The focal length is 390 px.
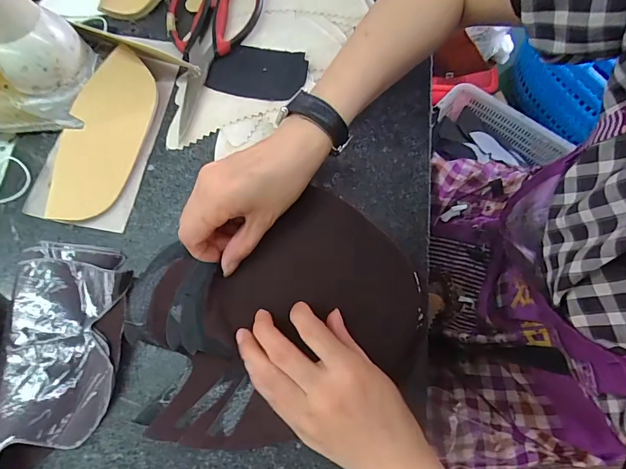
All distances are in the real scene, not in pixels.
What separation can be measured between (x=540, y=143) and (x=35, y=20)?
3.716ft

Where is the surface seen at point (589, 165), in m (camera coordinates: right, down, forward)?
(0.188, -0.047, 0.271)

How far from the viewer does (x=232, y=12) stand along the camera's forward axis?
1.311 ft

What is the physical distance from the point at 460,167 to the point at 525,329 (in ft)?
0.72

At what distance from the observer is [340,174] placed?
35.8 centimetres

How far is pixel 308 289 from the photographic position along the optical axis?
0.30 m

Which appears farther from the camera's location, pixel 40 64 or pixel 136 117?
pixel 136 117

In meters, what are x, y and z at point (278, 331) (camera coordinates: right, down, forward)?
(-0.024, 0.069, 0.273)

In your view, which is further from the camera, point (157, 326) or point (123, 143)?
point (123, 143)

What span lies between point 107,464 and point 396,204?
1.026 ft

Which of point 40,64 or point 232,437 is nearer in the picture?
point 232,437

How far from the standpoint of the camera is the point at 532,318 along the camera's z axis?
1.316ft

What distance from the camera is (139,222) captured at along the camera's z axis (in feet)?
1.13

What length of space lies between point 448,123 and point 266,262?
101.7 cm

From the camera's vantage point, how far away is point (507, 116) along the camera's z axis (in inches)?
43.00

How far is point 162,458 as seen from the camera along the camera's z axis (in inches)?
11.33

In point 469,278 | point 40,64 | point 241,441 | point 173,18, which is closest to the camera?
point 241,441

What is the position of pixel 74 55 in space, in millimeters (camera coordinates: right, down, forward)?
(-202, -151, 325)

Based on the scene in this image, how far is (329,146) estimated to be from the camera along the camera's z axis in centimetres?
29.3

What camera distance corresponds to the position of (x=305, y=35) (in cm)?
38.7

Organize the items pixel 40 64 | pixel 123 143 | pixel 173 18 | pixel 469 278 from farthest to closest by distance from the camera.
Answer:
pixel 469 278 → pixel 173 18 → pixel 123 143 → pixel 40 64

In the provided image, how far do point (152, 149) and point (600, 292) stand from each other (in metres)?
0.38

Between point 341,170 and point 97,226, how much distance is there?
0.738 ft
